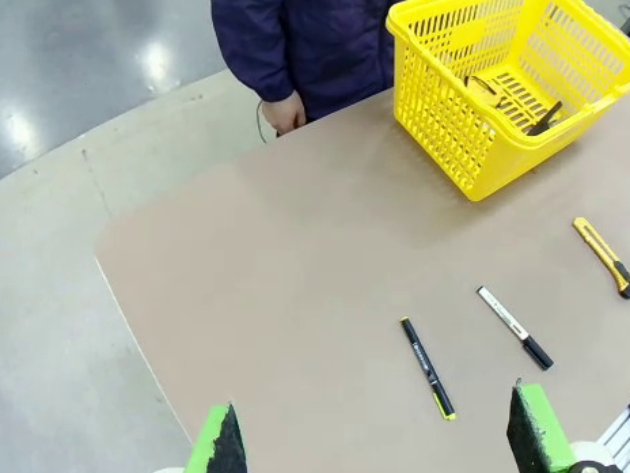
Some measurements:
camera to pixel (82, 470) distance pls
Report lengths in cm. 122.6cm, roughly.
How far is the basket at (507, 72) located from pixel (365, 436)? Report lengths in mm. Best guess: 653mm.
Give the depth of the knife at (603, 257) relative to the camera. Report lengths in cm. That's 63.6cm.
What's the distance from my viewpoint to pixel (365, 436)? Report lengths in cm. It's about 51.7cm away.
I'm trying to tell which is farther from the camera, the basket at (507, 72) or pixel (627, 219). The basket at (507, 72) sits farther back.
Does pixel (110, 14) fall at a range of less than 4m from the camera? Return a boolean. True
